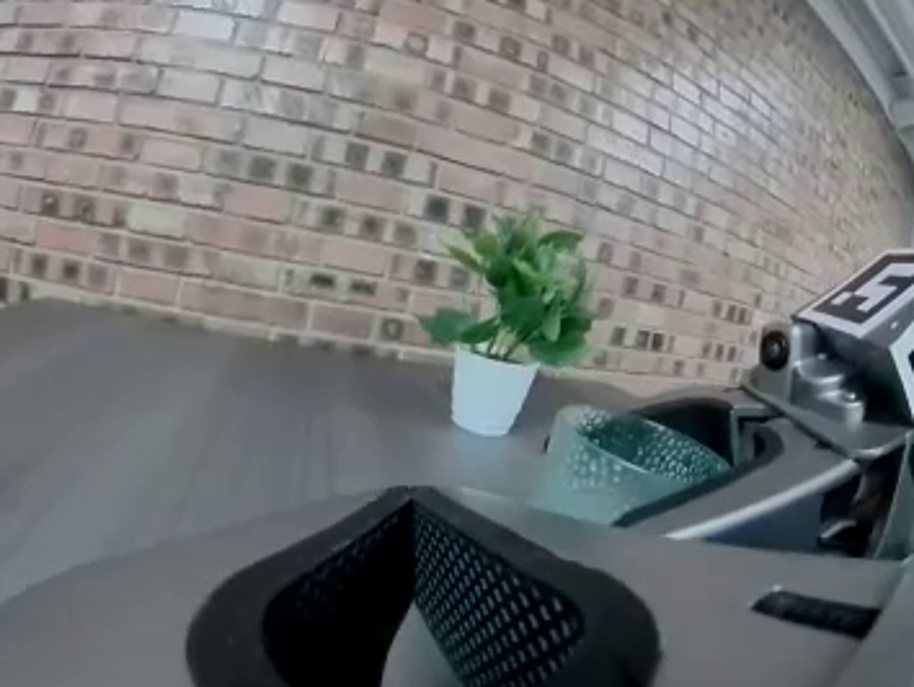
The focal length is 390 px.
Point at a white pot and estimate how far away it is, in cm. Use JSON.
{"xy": [489, 393], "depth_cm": 44.4}
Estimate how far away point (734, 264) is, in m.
0.936
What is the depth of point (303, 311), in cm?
68.2
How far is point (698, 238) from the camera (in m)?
0.886
